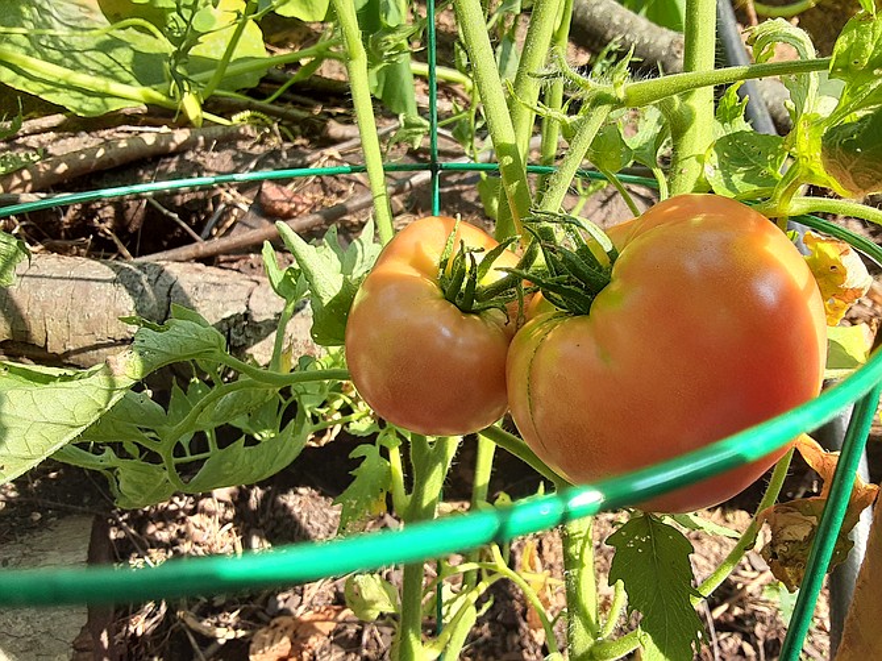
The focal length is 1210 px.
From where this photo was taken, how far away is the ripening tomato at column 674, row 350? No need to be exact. Estimated at 34 centimeters.
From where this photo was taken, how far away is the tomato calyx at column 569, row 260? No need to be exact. Estimated at 35 centimeters.
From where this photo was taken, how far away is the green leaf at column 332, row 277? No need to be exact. Estimated at 44 centimeters.
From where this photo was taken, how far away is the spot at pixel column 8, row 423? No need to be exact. Estimated at 39 centimeters.
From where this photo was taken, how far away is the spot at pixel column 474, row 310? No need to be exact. Estimated at 38 centimeters.
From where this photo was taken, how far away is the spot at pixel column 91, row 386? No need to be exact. Estimated at 40 centimeters.
